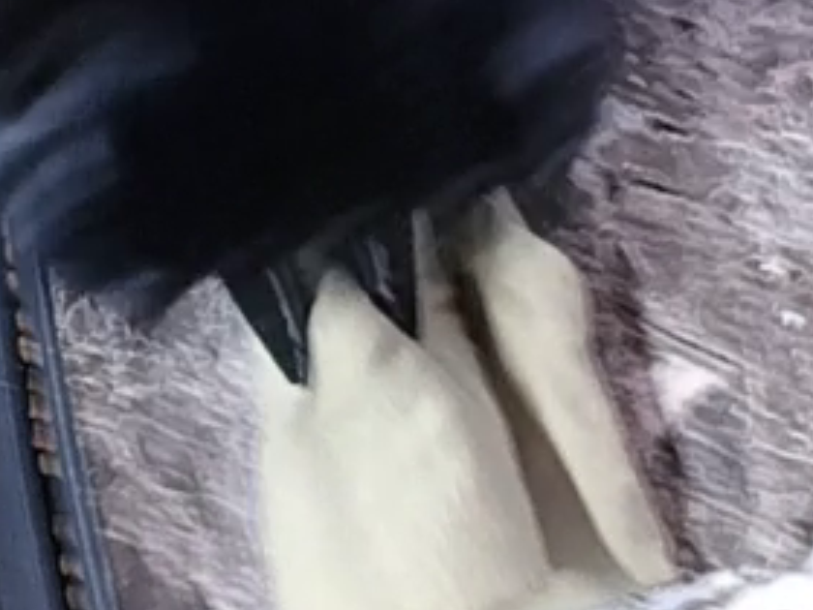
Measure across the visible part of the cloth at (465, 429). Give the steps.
Physical span ≈ 5.8 cm
Opposite edges: (262, 495), (602, 386)
Span in pixels = √((602 − 262)² + (495 − 386)²) = 357 px
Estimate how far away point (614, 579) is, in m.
0.15
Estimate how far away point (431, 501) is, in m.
0.14
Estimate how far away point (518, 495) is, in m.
0.14
